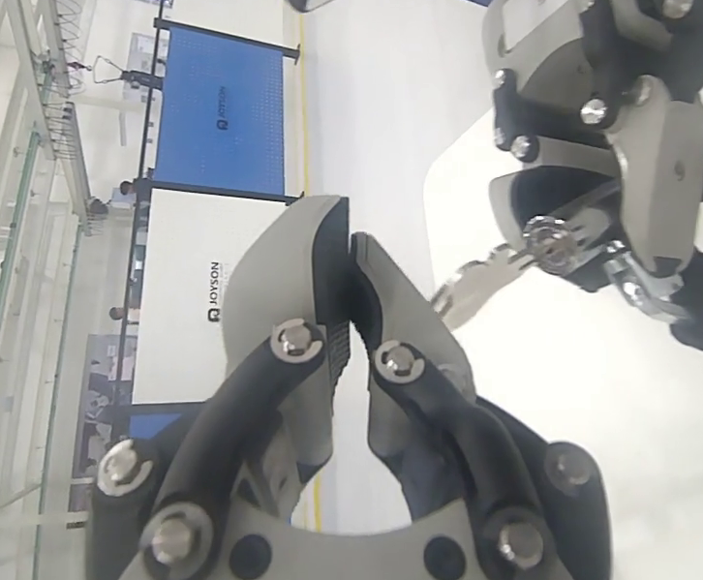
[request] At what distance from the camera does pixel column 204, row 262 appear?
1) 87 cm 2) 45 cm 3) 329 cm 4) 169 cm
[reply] 3) 329 cm
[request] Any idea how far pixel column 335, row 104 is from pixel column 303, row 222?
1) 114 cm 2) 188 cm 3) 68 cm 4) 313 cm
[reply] 4) 313 cm
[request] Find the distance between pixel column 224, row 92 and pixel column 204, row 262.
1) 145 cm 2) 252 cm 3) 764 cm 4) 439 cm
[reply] 1) 145 cm
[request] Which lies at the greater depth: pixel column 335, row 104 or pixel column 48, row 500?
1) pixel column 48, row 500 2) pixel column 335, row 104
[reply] 1) pixel column 48, row 500
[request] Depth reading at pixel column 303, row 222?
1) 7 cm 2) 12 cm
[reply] 2) 12 cm
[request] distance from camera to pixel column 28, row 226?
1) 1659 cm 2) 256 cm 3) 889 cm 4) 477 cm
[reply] 4) 477 cm
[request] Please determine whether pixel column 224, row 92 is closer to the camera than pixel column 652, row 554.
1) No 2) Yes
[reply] 1) No
